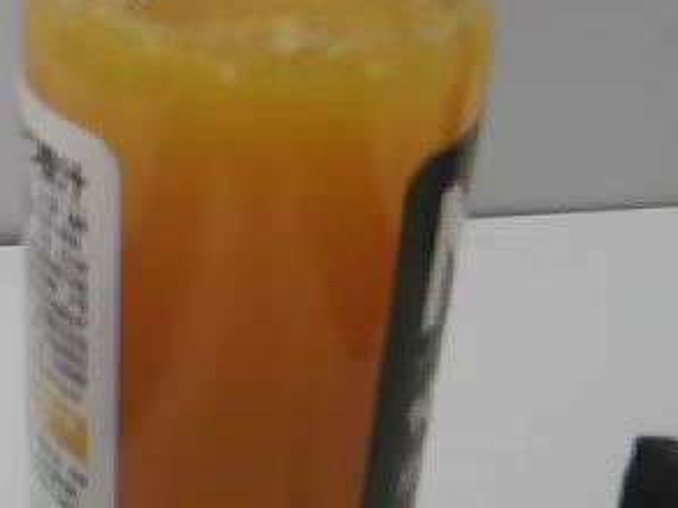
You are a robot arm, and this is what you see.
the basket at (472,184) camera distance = No basket in this image
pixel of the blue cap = Not found
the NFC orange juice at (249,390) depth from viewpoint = 120 millimeters
